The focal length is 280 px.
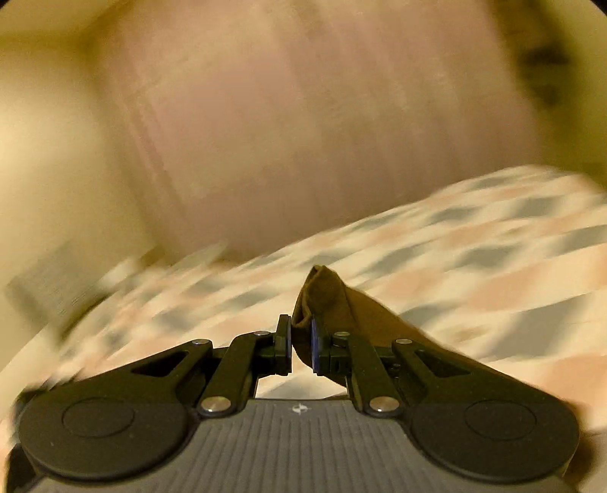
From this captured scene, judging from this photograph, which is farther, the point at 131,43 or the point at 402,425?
the point at 131,43

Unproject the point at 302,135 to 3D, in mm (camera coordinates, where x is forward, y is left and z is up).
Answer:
(1467, -11, 667)

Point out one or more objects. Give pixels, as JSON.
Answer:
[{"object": "brown garment", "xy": [323, 294]}]

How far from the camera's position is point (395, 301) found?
21.91 inches

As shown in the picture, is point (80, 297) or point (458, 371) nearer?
point (458, 371)

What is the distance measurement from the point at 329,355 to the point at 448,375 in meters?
0.043

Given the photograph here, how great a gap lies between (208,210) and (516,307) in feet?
5.670

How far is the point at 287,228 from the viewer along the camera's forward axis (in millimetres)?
1722

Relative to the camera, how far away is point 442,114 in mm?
1265

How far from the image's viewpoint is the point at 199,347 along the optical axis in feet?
0.281

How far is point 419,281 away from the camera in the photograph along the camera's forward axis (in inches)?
22.83

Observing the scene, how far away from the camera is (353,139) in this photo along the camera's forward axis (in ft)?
4.677

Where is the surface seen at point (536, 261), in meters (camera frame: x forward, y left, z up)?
(0.426, -0.478, -0.008)

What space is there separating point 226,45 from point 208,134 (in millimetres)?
575

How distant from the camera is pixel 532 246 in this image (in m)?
0.472

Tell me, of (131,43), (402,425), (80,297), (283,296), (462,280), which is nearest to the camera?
(402,425)

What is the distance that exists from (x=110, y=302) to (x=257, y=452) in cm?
134.7

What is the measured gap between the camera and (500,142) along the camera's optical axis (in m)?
1.247
